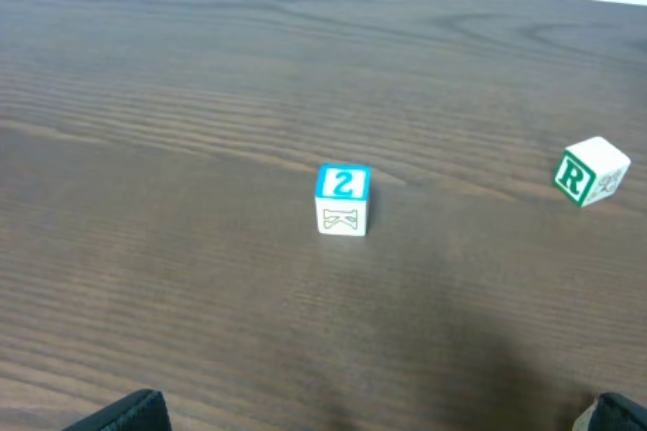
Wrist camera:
**Question:** Reading the camera's view from left to right, is the gripper reached after the block at (592, 168)?
**Answer:** no

**Question:** Which half of a mirrored copy of this photo contains the block at (592, 168), left or right?
**Answer:** left

